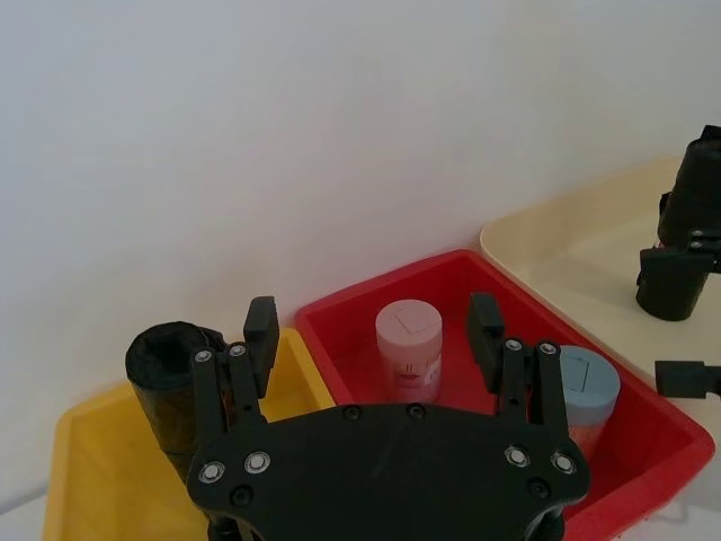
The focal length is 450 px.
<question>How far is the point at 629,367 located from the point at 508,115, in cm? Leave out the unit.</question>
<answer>22.9</answer>
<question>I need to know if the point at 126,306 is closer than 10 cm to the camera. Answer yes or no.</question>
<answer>no</answer>
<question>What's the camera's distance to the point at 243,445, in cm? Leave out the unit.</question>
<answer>10.8</answer>
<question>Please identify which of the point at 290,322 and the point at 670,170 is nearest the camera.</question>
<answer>point at 290,322</answer>
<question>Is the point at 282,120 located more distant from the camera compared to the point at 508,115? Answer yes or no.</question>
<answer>no</answer>
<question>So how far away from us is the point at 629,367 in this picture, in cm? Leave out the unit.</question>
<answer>29.2</answer>
